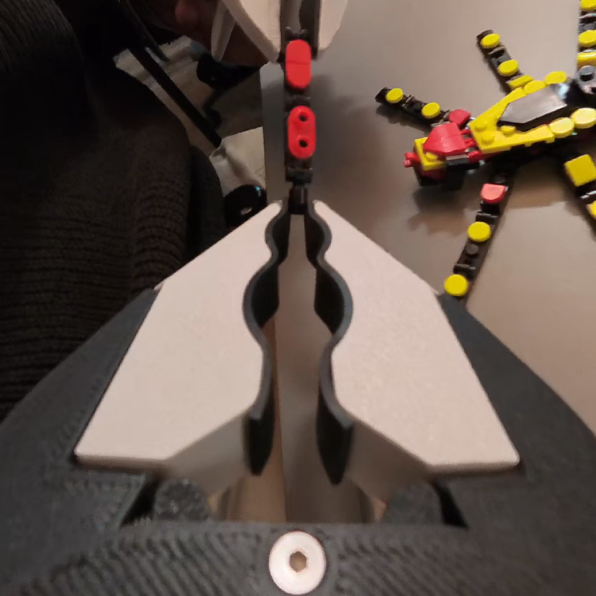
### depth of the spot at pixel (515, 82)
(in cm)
19.3 cm

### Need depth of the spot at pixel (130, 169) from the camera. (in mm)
270 mm

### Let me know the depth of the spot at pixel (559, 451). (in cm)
6.8 cm

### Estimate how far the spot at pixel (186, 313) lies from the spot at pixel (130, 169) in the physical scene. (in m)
0.212 m

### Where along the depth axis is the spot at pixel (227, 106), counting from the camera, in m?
1.470 m

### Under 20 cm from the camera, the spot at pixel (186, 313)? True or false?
true

